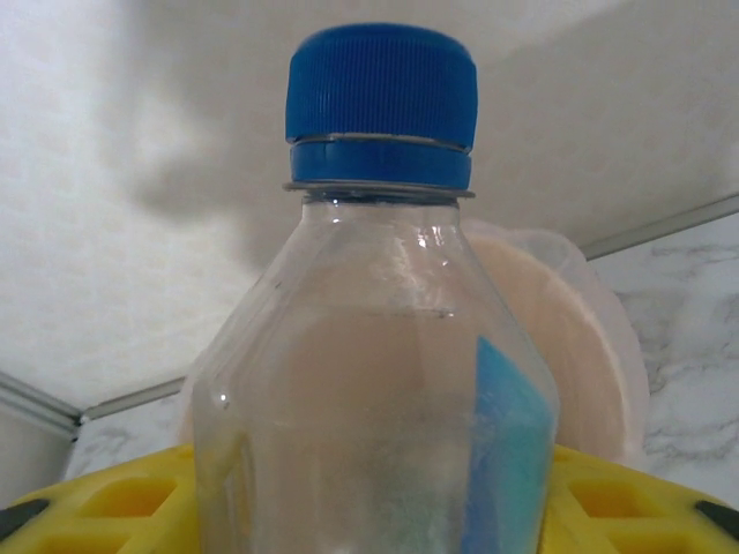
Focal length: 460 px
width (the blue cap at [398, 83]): 3 centimeters
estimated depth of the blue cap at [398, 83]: 7 centimeters
